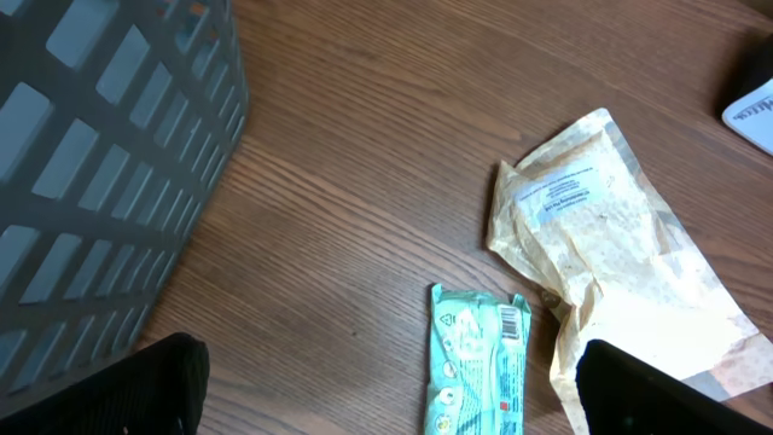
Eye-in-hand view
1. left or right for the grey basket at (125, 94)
Left.
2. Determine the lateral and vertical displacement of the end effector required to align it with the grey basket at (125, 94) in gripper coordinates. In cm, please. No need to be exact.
Left 10cm and up 5cm.
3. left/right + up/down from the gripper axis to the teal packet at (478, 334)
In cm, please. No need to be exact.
Right 7cm and down 13cm.
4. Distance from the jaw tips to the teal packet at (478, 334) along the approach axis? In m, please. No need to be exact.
0.15m.
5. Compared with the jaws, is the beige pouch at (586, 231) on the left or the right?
Right.
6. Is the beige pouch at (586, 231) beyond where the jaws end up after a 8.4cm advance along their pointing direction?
Yes.
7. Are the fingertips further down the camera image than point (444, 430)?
No.
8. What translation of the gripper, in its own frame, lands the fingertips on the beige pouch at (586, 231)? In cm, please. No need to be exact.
Right 15cm, down 6cm and forward 19cm.
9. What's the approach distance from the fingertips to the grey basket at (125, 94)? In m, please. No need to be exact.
0.08m.
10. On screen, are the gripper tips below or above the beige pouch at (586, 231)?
Below.
